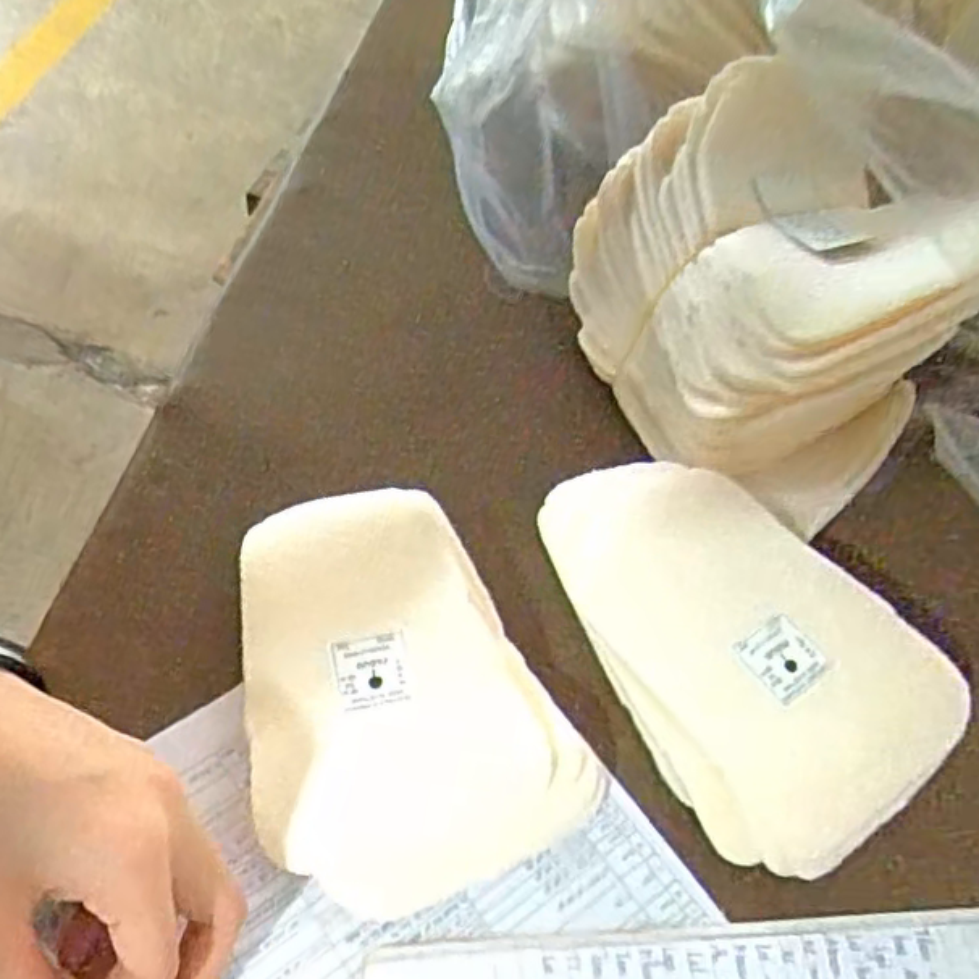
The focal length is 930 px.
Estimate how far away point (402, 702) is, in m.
0.328
